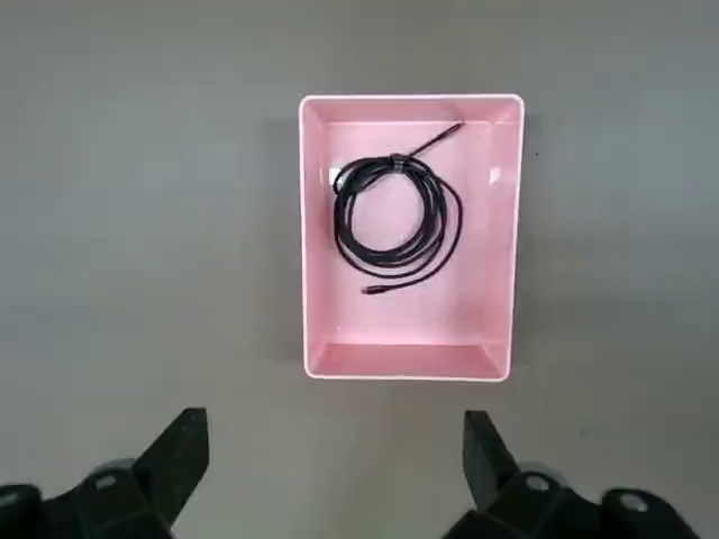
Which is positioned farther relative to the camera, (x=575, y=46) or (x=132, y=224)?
(x=132, y=224)

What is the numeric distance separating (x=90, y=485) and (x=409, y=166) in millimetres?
518

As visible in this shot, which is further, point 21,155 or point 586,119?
point 21,155

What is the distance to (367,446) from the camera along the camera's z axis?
2.087 ft

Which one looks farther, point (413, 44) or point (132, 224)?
point (132, 224)

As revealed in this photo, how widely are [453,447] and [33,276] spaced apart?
65.5 cm

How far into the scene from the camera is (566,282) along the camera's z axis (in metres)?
0.58

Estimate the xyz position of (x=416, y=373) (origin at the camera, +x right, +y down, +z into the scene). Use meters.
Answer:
(0.068, 0.121, 0.539)

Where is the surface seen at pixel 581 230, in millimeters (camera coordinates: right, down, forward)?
(290, -59, 573)

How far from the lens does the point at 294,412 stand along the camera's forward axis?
2.077 ft

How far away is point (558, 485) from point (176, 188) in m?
0.60

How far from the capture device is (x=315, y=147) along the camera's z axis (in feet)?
1.71

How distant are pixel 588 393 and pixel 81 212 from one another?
0.75 meters

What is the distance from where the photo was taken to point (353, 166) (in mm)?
571

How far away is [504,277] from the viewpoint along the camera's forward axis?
0.53m

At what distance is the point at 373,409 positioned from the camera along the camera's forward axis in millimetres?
627

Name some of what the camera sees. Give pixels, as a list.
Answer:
- coiled black cable (433, 215)

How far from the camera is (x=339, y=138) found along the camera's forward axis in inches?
22.43
